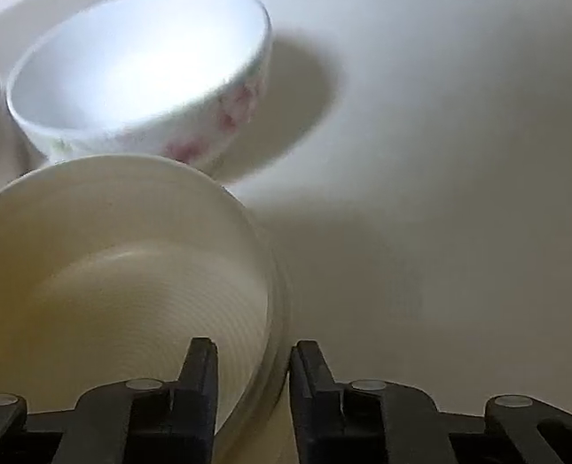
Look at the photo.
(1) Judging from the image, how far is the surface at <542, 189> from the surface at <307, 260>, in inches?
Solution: 4.3in
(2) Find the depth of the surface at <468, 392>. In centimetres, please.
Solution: 22.1cm
